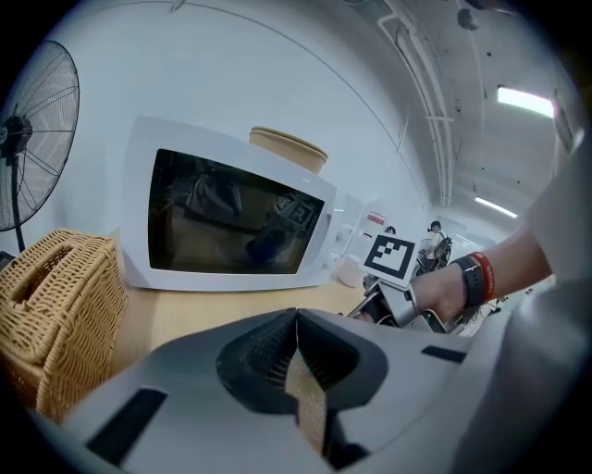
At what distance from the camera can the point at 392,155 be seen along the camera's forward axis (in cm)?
145.9

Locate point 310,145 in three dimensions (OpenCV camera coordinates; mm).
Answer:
(27, -174, 237)

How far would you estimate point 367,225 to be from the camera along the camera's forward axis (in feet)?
4.89

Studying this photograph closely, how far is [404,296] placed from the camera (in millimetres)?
125

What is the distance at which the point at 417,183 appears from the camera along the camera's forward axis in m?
2.13

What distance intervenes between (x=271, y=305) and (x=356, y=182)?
1.42m

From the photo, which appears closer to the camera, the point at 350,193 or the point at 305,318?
the point at 305,318

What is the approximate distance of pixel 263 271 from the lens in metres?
0.26

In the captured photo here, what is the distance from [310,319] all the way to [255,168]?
188 millimetres

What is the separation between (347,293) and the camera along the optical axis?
404mm

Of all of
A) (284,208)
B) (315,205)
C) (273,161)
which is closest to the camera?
(273,161)

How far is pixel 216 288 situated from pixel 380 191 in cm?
192.3

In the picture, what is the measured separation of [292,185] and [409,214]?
3.11m

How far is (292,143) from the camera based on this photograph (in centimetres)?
22.7

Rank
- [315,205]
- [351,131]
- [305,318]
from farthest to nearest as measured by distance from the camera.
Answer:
[351,131]
[315,205]
[305,318]

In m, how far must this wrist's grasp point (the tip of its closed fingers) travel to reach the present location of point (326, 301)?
0.26

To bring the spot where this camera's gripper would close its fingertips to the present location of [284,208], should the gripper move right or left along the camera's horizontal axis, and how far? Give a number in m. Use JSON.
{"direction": "left", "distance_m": 0.027}

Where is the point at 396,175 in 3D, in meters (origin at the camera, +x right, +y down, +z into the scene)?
(1.415, -0.877, 1.641)

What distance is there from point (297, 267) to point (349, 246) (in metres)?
1.46

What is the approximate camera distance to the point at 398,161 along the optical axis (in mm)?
1560

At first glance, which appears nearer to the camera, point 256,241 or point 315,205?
point 256,241

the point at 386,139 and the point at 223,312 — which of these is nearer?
the point at 223,312

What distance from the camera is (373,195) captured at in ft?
4.97

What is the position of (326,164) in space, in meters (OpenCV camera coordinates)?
(0.244, -0.600, 1.061)

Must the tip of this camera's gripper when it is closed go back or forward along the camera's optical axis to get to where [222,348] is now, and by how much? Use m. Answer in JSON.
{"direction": "back", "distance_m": 0.061}

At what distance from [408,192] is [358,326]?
2.86m

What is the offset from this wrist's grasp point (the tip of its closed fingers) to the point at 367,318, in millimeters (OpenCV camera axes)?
(80, 46, 38)
